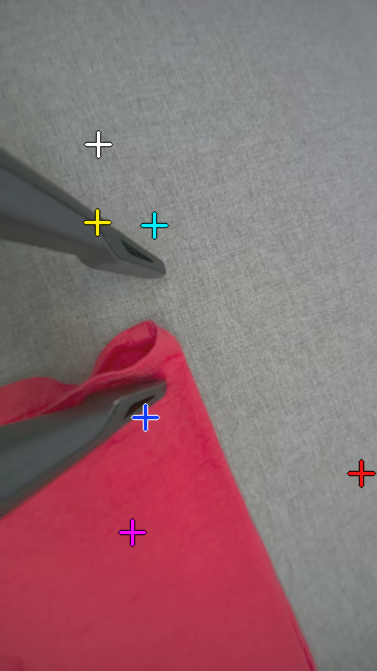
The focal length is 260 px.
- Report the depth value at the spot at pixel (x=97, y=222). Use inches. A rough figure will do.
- ~3 in
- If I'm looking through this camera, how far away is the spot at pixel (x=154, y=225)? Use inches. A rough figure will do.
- ~4 in
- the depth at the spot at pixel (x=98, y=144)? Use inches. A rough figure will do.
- ~4 in
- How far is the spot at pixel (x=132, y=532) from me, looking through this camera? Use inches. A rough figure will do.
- ~4 in
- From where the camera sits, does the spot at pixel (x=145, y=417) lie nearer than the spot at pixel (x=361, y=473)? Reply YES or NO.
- YES
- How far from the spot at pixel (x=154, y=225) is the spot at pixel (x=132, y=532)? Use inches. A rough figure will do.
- ~5 in
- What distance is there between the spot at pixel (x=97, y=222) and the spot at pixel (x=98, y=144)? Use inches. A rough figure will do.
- ~2 in
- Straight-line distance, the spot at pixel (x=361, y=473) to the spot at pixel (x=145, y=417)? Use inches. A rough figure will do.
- ~4 in
